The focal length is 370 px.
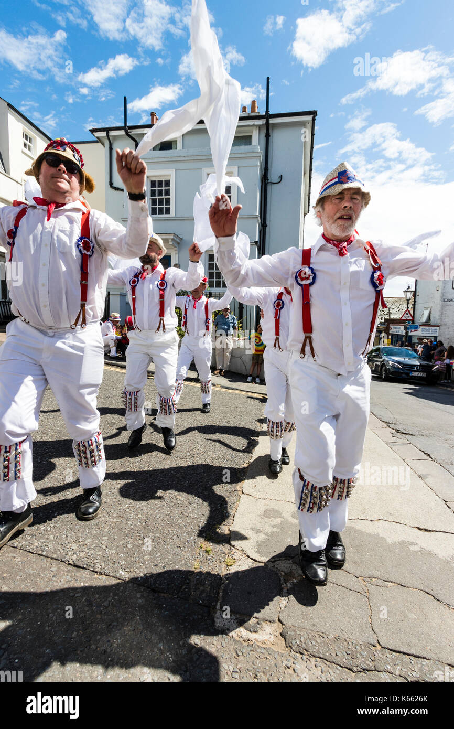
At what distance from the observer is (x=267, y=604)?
1.94 metres

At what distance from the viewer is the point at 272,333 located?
12.8ft

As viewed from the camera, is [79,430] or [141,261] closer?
[79,430]

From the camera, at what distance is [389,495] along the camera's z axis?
3.32 metres

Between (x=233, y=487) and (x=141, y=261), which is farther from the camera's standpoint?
(x=141, y=261)

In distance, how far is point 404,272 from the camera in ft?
7.46

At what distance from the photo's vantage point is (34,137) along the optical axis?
1938 centimetres

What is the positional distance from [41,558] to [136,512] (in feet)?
2.35

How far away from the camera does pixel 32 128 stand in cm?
1908

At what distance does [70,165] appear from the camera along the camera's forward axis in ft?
8.16

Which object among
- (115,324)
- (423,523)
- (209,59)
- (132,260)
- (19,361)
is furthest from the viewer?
(115,324)

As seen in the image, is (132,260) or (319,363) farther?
(132,260)

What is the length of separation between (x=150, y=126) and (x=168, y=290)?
15.3 m

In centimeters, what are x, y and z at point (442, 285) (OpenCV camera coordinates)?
(1318, -483, 2250)

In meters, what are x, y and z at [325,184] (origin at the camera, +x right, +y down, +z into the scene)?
(0.61, -1.11, 2.26)

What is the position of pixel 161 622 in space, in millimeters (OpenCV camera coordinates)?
(-317, 1240, 1769)

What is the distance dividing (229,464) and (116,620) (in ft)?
7.10

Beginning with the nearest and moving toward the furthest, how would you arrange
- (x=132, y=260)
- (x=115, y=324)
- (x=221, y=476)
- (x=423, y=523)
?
(x=423, y=523), (x=221, y=476), (x=132, y=260), (x=115, y=324)

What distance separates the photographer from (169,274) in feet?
13.2

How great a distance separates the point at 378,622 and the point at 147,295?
3.36 m

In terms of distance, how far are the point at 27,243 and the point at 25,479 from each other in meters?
1.48

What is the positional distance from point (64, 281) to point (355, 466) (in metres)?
2.14

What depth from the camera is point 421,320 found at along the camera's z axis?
27.0 meters
